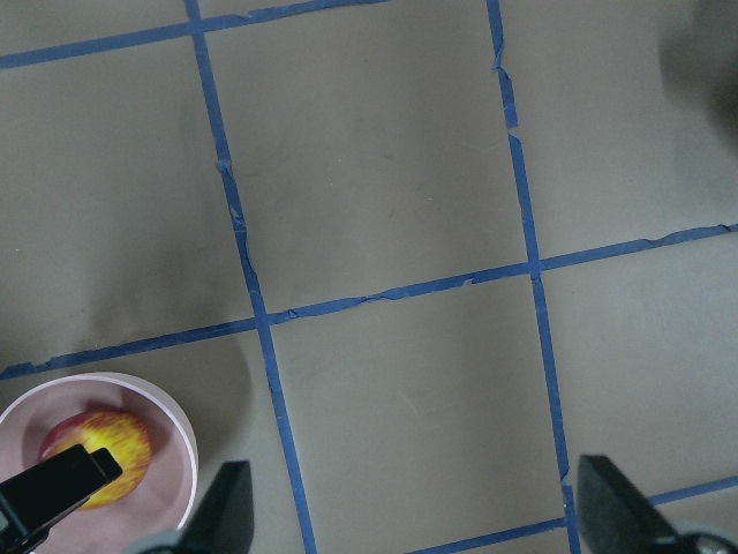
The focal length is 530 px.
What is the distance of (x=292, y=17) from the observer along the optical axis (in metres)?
0.42

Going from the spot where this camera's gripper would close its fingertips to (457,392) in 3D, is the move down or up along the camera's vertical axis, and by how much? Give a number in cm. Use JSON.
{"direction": "down", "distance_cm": 4.4}

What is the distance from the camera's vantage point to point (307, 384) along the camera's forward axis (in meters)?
0.45

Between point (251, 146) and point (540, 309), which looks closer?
point (251, 146)

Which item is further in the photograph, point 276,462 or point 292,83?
point 276,462

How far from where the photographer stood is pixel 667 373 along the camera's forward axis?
1.572 feet

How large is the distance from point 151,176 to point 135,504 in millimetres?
273

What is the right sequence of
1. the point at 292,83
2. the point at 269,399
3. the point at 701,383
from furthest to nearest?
the point at 701,383
the point at 269,399
the point at 292,83

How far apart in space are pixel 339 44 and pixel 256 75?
7.1 cm

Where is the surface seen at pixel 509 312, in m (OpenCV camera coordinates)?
(0.115, 0.034, 0.461)

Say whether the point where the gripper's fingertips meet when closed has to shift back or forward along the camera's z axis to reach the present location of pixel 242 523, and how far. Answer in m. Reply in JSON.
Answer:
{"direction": "back", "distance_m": 0.023}

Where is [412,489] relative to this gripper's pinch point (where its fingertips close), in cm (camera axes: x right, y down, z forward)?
(2.1, 13.2, 31.2)

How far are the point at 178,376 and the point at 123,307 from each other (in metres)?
0.07

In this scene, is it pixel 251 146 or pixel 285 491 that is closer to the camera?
pixel 251 146

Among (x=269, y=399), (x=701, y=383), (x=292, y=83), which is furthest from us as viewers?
(x=701, y=383)

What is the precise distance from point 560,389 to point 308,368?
0.733 feet

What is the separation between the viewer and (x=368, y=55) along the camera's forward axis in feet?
1.40

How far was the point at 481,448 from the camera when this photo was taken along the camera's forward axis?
472mm

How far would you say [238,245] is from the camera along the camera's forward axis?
0.44 m

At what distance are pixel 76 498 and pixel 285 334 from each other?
0.661 feet

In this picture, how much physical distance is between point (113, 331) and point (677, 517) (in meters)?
0.53

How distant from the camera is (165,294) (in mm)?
437

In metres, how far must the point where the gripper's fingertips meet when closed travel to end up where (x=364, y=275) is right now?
0.29

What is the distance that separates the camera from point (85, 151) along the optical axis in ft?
1.37

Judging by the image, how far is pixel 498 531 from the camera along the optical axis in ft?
1.58

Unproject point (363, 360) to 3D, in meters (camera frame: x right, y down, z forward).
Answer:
(-0.010, 0.075, 0.455)

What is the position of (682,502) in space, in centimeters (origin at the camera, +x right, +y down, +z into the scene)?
(28.6, 21.4, 49.5)
